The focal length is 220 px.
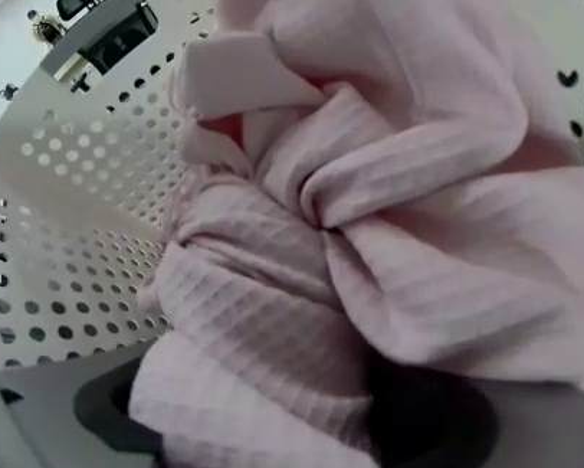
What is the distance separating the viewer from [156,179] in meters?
0.19

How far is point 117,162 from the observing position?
0.15 metres

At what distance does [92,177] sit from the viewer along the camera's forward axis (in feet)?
0.46

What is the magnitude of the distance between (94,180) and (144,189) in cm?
5.0

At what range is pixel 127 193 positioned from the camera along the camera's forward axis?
0.572 feet

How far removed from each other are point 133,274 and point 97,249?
37 millimetres

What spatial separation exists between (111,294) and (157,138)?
13.3cm

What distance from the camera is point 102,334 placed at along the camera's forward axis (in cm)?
9.8

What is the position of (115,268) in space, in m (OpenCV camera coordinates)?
(-0.146, 0.029, 0.148)

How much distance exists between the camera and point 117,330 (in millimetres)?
110

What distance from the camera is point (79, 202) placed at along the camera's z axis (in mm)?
140

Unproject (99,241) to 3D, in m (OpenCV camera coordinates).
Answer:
(-0.169, 0.006, 0.152)

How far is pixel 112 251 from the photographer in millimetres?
158

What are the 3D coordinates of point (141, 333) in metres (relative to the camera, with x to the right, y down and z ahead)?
(-0.105, 0.070, 0.125)

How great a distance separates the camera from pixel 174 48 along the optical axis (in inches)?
4.55
